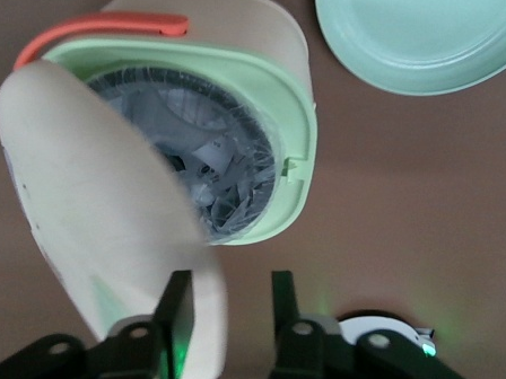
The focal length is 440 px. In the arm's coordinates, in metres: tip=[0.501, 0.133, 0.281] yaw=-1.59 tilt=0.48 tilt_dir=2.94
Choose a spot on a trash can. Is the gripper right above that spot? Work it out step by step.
Trash can: pixel (235, 77)
Going straight down, the gripper lands at: (265, 104)
Gap right in the picture: about -0.017 m
Gap up in the picture: about 0.018 m
Picture right, in the arm's axes = (cos(yaw), sin(yaw)) = (cos(-1.59), sin(-1.59)) = (-0.019, -1.000)
Picture up, in the arm's axes = (-sin(yaw), cos(yaw)) = (1.000, -0.019)
Move = gap right * picture right + gap up * picture up = -0.017 * (-0.019, -1.000) + 0.018 * (1.000, -0.019) = (0.018, 0.017) m
Target = tip + move = (0.501, 0.133) + (0.018, 0.017) = (0.519, 0.150) m
Distance to move = sqrt(0.018^2 + 0.017^2) = 0.025 m
Lined up (within 0.02 m)? 0.025 >= 0.02, so no
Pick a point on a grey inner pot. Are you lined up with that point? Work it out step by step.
Grey inner pot: pixel (201, 144)
Going straight down, the gripper lands at: (265, 104)
Gap right in the picture: about -0.042 m
Gap up in the picture: about -0.035 m
Picture right, in the arm's axes = (cos(yaw), sin(yaw)) = (cos(-1.59), sin(-1.59)) = (-0.019, -1.000)
Picture up, in the arm's axes = (-sin(yaw), cos(yaw)) = (1.000, -0.019)
Move = gap right * picture right + gap up * picture up = -0.042 * (-0.019, -1.000) + (-0.035) * (1.000, -0.019) = (-0.034, 0.043) m
Target = tip + move = (0.501, 0.133) + (-0.034, 0.043) = (0.467, 0.176) m
Distance to move = sqrt((-0.034)^2 + 0.043^2) = 0.055 m
Lined up (within 0.02 m)? 0.055 >= 0.02, so no
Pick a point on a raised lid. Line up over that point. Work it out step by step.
Raised lid: pixel (105, 212)
Going straight down, the gripper lands at: (265, 104)
Gap right in the picture: about -0.056 m
Gap up in the picture: about 0.007 m, after correcting for the viewing angle (in raw pixels, the point is below the landing spot)
Picture right, in the arm's axes = (cos(yaw), sin(yaw)) = (cos(-1.59), sin(-1.59)) = (-0.019, -1.000)
Picture up, in the arm's axes = (-sin(yaw), cos(yaw)) = (1.000, -0.019)
Move = gap right * picture right + gap up * picture up = -0.056 * (-0.019, -1.000) + 0.007 * (1.000, -0.019) = (0.008, 0.056) m
Target = tip + move = (0.501, 0.133) + (0.008, 0.056) = (0.509, 0.189) m
Distance to move = sqrt(0.008^2 + 0.056^2) = 0.057 m
Lined up to begin with (within 0.02 m)? 0.057 >= 0.02, so no
